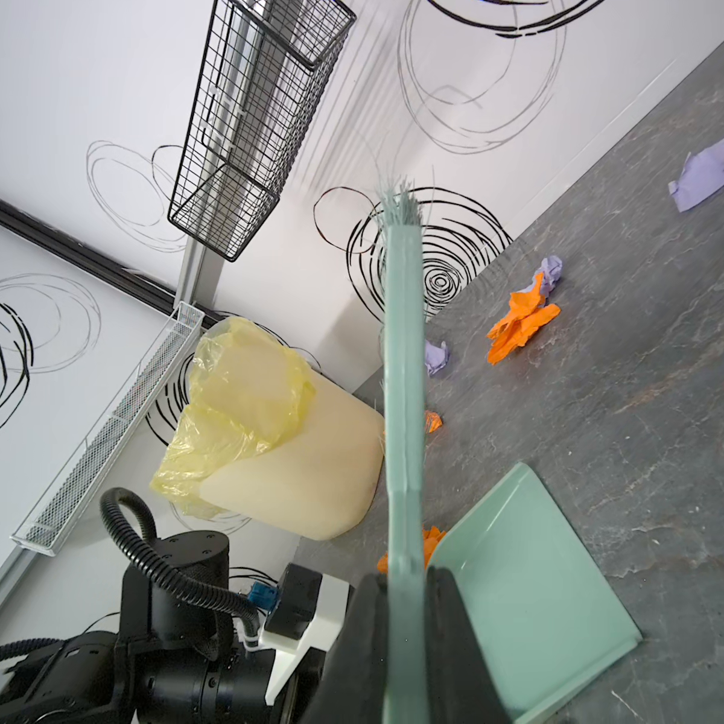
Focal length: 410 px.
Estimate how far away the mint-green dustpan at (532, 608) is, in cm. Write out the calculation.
True size ≈ 14.3 cm
Edge pixels: (469, 511), (583, 686)
Size in pixels = √((583 − 469)² + (686 − 511)²) = 209 px
Depth = focal length × true size / size in pixels = 410 × 14.3 / 209 = 28.1 cm
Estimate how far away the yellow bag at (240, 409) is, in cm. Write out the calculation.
True size ≈ 26.7 cm
Edge pixels: (199, 517), (269, 334)
Size in pixels = √((269 − 199)² + (517 − 334)²) = 196 px
Depth = focal length × true size / size in pixels = 410 × 26.7 / 196 = 55.9 cm
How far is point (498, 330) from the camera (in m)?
0.45
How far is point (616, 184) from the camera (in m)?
0.42
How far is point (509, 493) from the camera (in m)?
0.34
